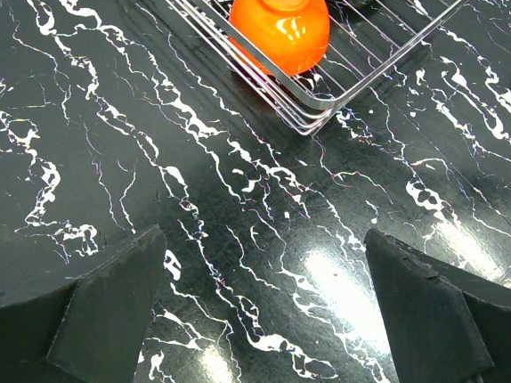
Report the distance the dish rack located at x=371, y=37 lies ahead of the fingertips along the gripper's heading. Measure in cm.
33.8
Relative to my fingertips, how far to the side is the orange bowl located at x=280, y=12? Measure in cm.
0.9 to the right
what sideways move puts the gripper in line with the dish rack located at x=371, y=37? Measure in cm.
12.3 to the right
In the direction the gripper is pointing, how far off is the orange bowl located at x=280, y=12? Measure in cm.
25.1
